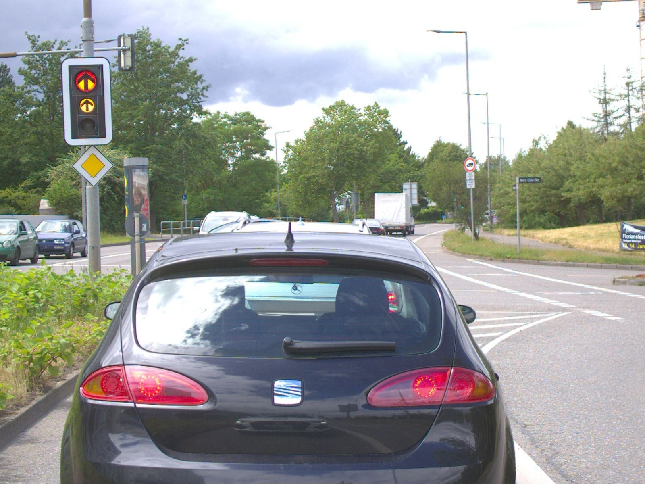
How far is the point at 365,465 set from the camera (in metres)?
4.78

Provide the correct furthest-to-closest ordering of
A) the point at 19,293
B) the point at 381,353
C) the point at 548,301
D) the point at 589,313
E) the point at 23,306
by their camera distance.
the point at 548,301, the point at 589,313, the point at 19,293, the point at 23,306, the point at 381,353

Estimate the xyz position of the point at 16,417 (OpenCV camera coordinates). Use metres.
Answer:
(-2.12, 1.20, 9.52)

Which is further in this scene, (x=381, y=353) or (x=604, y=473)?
(x=604, y=473)

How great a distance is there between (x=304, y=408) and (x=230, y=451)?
293 millimetres

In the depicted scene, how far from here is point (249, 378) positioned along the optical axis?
4841 millimetres

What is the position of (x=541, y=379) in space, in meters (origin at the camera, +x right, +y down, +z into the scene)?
(2.12, 1.32, 13.42)

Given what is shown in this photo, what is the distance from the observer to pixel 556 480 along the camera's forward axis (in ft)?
26.9

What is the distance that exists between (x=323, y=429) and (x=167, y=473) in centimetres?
57

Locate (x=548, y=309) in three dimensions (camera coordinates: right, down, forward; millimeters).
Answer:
(3794, 1129, 23213)

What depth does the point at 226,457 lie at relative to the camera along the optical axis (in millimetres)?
4709

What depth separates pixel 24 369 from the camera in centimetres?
1069

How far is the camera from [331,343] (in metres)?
5.55

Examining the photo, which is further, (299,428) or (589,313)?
(589,313)

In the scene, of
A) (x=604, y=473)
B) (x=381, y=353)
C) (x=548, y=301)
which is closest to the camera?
(x=381, y=353)

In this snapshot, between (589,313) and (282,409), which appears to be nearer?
(282,409)

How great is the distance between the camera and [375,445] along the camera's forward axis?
15.6 ft

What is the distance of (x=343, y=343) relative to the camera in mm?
5641

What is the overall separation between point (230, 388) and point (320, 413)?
12.8 inches

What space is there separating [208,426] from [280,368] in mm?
337

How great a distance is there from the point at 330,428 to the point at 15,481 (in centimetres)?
372

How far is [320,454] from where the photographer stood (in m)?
4.77

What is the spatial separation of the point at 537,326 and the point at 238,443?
15322 millimetres
